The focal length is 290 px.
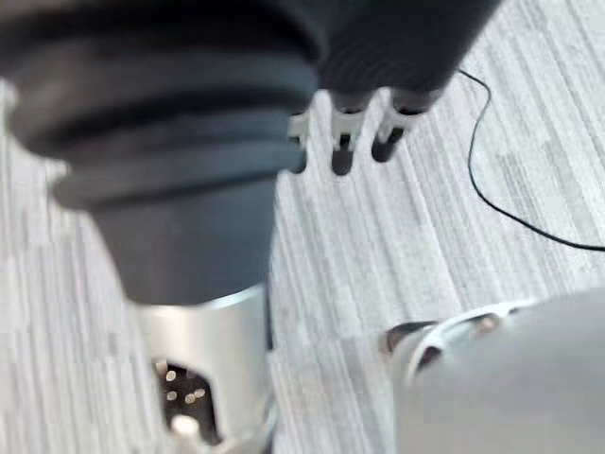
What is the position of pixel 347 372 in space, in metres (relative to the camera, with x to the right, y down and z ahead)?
(0.106, 0.271, 0.574)

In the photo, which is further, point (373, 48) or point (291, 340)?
point (291, 340)

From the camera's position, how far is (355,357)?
0.572 metres

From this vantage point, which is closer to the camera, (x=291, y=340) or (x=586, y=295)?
(x=586, y=295)

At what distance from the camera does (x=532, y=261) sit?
1.671ft

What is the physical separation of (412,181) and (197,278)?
1.950 feet

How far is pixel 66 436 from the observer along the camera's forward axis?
31.14 inches

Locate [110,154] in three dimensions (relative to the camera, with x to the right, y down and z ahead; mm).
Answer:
(-44, -20, 68)

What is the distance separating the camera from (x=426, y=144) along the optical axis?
59.5 centimetres

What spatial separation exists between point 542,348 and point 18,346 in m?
1.301

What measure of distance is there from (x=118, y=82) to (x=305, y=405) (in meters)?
0.655

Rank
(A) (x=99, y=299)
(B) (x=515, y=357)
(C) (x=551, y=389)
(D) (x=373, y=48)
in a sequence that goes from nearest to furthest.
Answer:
(D) (x=373, y=48), (C) (x=551, y=389), (B) (x=515, y=357), (A) (x=99, y=299)

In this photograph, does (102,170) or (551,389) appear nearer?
(102,170)

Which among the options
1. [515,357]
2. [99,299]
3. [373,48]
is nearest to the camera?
[373,48]

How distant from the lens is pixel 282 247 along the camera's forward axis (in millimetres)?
658

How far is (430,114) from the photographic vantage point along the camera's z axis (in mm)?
600

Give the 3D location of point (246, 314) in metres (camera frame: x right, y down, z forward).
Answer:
(-0.011, 0.017, 0.064)

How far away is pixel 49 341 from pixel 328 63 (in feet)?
3.769

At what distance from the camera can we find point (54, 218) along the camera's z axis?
3.004 ft

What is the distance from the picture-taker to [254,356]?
0.210 ft

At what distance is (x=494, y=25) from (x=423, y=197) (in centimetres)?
39.2

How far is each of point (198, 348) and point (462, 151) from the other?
0.651m

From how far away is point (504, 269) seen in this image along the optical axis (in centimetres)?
52.1
